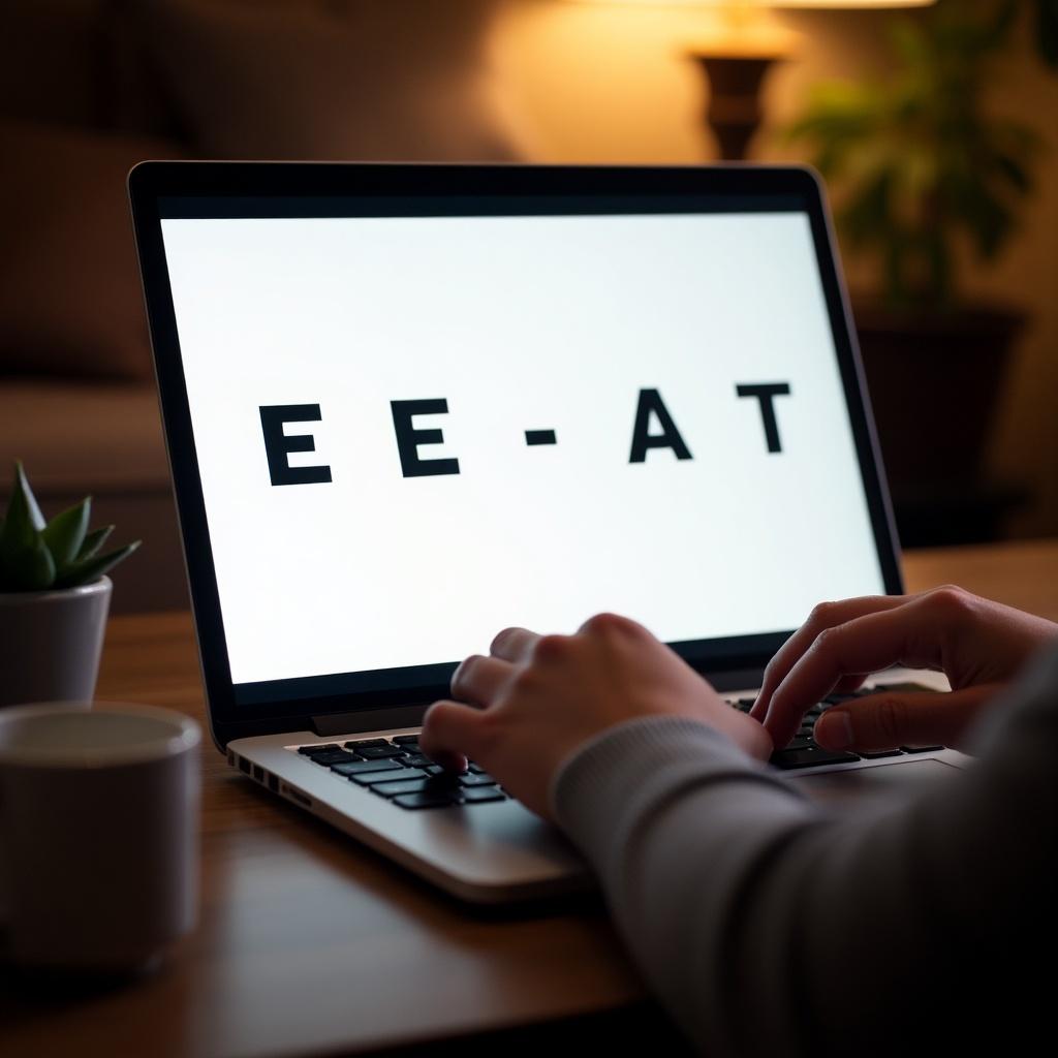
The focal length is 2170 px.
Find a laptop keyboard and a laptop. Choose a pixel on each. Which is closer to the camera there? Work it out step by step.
Laptop keyboard: pixel (477, 784), depth ≈ 78.5 cm
Laptop: pixel (497, 460), depth ≈ 95.2 cm
Comparison: 78.5 < 95.2
Answer: laptop keyboard
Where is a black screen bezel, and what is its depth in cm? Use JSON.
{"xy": [452, 199], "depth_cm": 96.8}
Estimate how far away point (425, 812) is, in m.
0.762
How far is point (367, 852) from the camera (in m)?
0.758
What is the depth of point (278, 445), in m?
0.906
